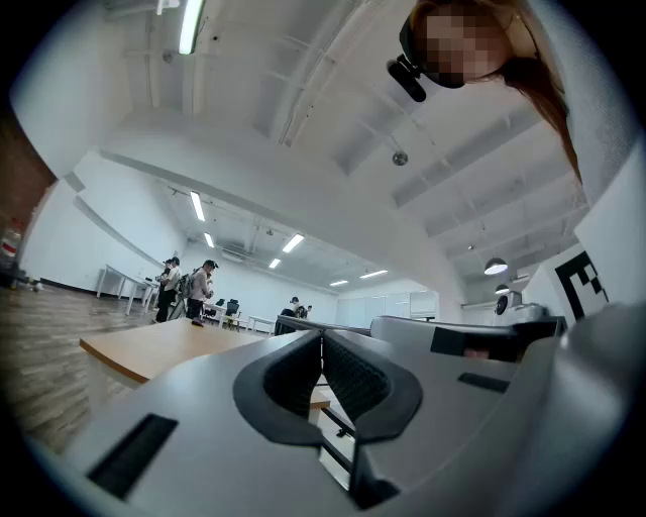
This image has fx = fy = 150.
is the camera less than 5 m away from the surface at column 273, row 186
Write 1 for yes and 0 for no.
1
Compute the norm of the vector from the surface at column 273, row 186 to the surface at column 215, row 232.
4.11 m
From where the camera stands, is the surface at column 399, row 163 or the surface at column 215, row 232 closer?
The surface at column 399, row 163
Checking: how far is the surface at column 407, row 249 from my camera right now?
3.10 m
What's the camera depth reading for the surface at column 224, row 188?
1.53 m
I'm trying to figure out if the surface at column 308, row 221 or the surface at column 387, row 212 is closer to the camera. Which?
The surface at column 308, row 221
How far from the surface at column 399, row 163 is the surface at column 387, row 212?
1.47 m
